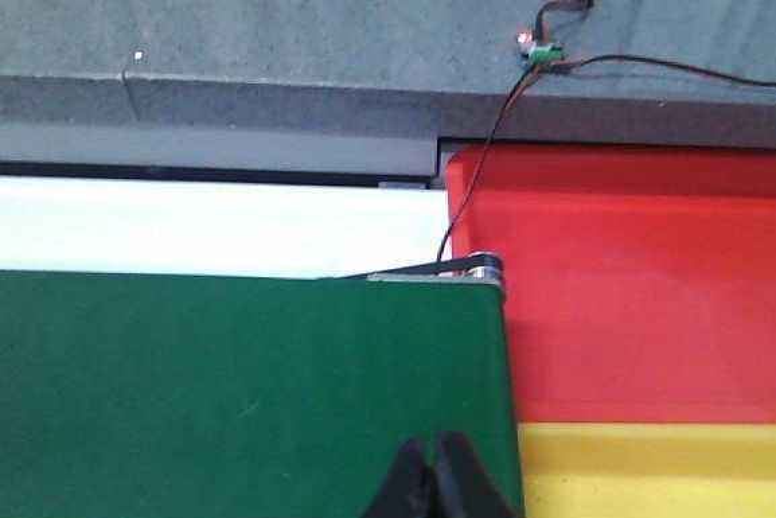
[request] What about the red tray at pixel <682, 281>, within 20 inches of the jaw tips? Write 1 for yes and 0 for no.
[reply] 1
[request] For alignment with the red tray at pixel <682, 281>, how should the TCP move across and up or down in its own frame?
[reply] right by 7.1 inches, then down by 3.2 inches
